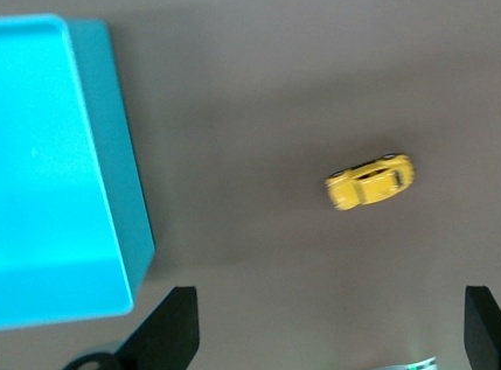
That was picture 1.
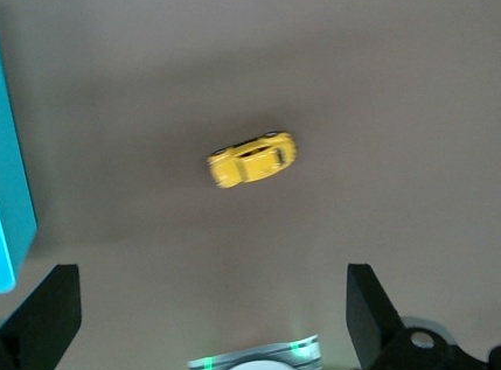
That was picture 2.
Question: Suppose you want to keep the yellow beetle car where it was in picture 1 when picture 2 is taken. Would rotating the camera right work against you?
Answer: Yes

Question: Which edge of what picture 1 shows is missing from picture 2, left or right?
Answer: Left

